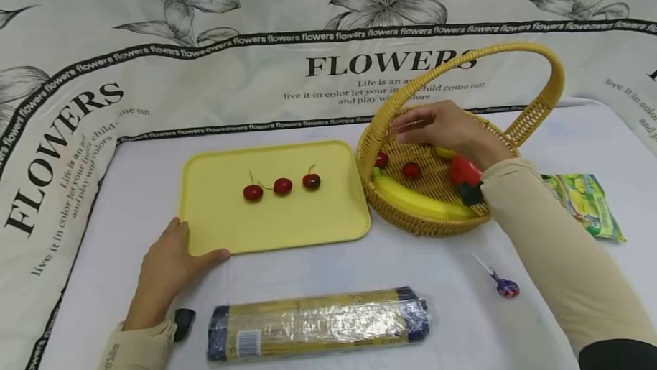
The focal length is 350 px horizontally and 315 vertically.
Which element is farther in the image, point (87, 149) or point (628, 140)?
point (628, 140)

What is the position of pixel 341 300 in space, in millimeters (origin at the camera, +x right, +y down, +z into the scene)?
(17, 171, 473)

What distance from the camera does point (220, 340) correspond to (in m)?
0.44

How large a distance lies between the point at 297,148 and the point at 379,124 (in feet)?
0.80

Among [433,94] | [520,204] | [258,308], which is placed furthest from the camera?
[433,94]

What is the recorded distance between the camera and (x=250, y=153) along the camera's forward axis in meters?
0.62

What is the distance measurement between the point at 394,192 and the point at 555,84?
0.26m

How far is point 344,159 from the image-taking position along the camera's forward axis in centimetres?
61.6

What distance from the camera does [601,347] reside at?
0.984ft

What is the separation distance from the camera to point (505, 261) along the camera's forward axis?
51.7 centimetres

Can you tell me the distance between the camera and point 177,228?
1.686ft

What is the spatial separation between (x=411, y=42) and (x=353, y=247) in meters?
0.39

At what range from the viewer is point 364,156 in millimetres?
484

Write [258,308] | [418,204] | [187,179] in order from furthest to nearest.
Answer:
[187,179] → [418,204] → [258,308]

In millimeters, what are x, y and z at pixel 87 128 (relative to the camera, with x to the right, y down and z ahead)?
(-402, -105, 567)

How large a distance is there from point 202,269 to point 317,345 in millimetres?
190

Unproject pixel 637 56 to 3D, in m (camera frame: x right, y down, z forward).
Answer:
(0.560, -0.260, 0.628)

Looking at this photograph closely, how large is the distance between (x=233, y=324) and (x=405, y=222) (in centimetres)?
28.1

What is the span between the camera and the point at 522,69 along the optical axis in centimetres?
62.3

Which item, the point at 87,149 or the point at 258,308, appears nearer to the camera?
the point at 258,308

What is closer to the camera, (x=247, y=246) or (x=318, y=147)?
(x=247, y=246)

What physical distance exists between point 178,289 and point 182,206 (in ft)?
0.62

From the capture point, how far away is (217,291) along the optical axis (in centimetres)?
50.3
